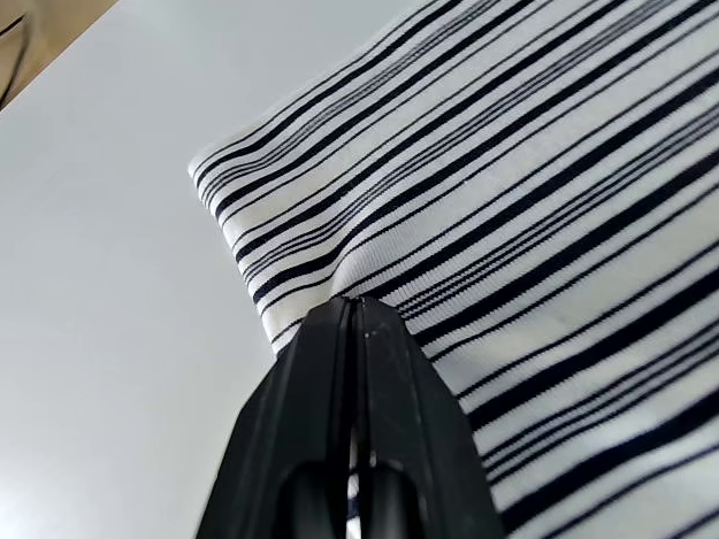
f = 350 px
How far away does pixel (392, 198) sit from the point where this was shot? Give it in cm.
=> I'd estimate 10.5 centimeters.
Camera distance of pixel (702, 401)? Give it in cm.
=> Maybe 6.9 centimeters.
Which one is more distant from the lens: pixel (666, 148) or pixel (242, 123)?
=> pixel (242, 123)
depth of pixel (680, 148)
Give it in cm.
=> I'd estimate 8.6 centimeters.
